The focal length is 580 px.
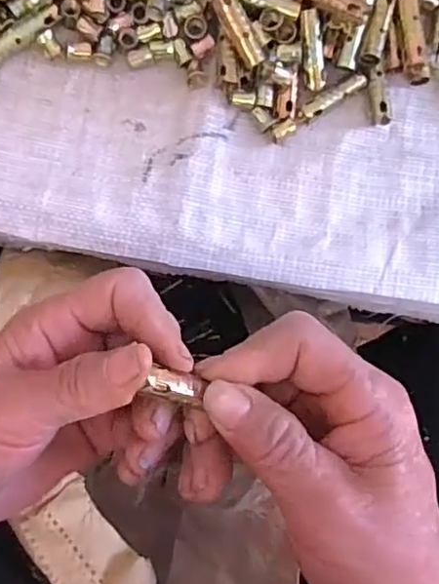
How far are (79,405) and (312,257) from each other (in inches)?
6.13

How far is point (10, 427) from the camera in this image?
0.678 feet

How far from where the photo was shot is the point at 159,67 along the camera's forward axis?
30.3cm

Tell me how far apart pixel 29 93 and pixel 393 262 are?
210 mm

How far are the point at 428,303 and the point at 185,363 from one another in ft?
0.537

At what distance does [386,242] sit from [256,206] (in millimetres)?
73

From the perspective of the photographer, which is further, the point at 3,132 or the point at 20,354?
the point at 3,132

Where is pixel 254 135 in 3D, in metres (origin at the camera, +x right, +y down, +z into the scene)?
(0.018, -0.085, 0.311)

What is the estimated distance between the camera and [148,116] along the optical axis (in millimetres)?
303

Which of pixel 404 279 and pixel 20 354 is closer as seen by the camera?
pixel 20 354

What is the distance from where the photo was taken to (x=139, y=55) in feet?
0.967

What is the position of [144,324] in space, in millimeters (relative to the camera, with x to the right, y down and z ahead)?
(-28, 12, 216)

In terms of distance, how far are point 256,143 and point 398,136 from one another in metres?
0.080

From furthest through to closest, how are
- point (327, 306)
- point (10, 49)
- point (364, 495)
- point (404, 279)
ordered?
point (327, 306), point (404, 279), point (10, 49), point (364, 495)

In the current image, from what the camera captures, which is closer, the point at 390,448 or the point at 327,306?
the point at 390,448

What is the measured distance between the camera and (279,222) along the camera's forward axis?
12.18 inches

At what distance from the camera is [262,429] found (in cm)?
20.5

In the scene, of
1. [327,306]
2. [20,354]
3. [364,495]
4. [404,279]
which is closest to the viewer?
[364,495]

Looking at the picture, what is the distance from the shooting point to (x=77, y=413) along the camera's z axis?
0.672 feet

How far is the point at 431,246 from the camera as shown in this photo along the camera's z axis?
316mm

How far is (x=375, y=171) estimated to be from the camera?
0.321m

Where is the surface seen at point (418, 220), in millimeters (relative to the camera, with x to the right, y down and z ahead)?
(108, -39, 321)

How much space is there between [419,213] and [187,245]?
0.423ft
